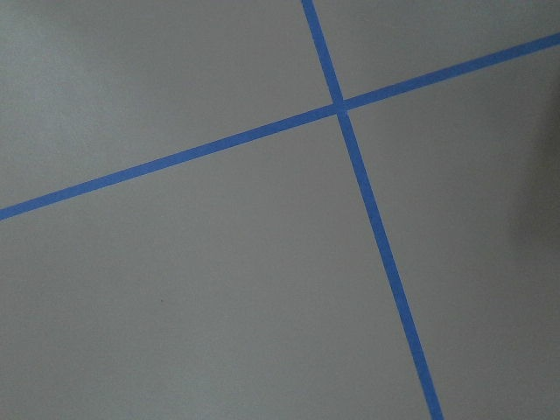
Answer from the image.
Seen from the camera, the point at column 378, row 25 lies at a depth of 37 cm.
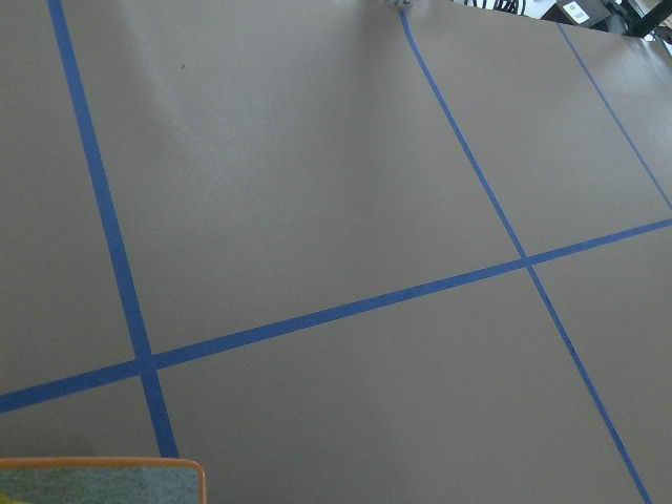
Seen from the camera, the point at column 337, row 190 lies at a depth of 45 cm.
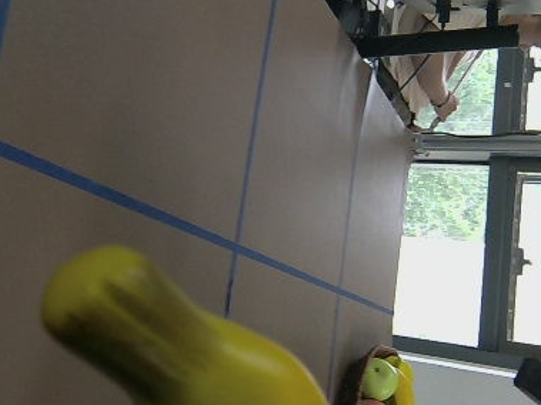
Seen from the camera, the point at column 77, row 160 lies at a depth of 50 cm.
